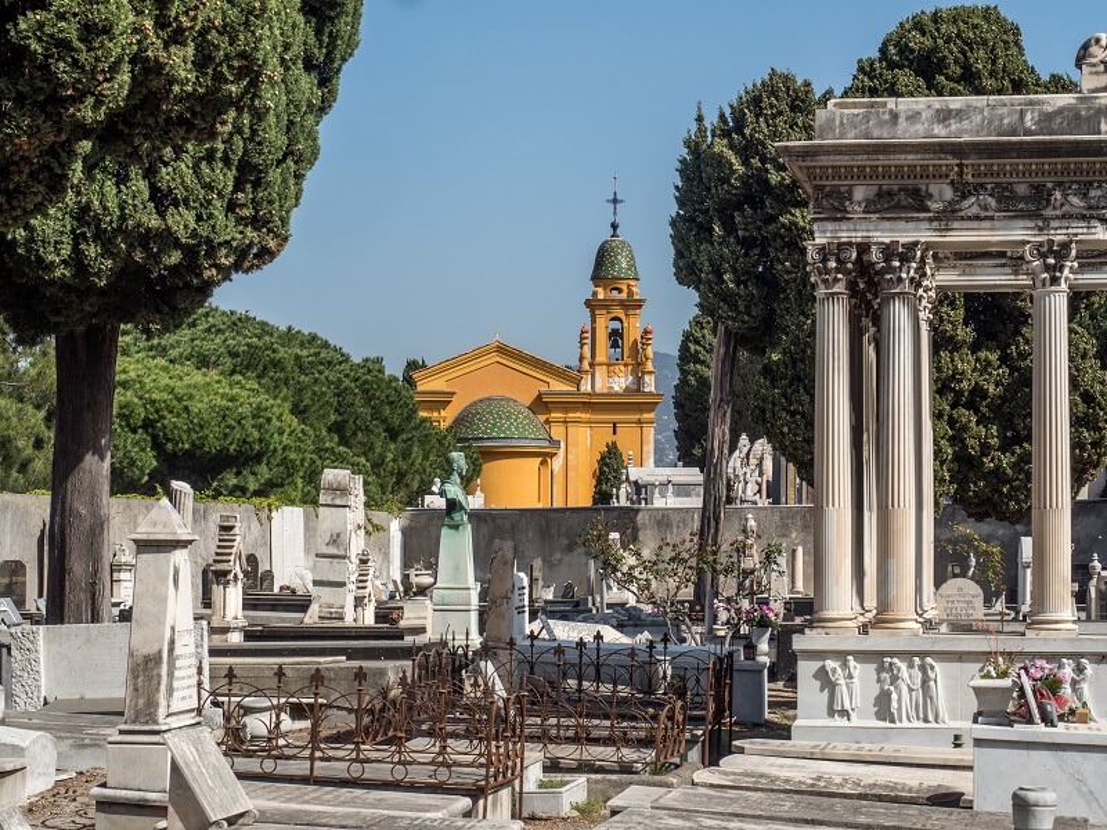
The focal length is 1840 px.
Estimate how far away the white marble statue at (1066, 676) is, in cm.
1557.0
